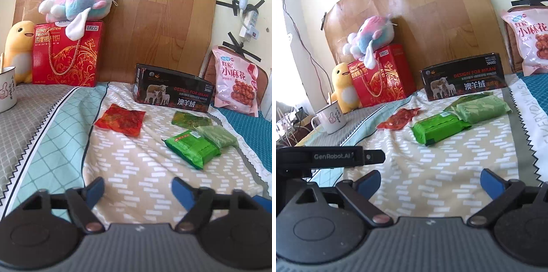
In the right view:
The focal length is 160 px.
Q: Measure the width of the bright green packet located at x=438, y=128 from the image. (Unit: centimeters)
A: roughly 6.7 cm
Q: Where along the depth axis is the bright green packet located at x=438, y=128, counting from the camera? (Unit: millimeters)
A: Approximately 214 mm.
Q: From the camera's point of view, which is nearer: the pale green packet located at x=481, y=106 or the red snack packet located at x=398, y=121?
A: The nearer one is the pale green packet.
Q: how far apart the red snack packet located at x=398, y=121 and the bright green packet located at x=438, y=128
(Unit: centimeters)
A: Around 12.8 cm, point to point.
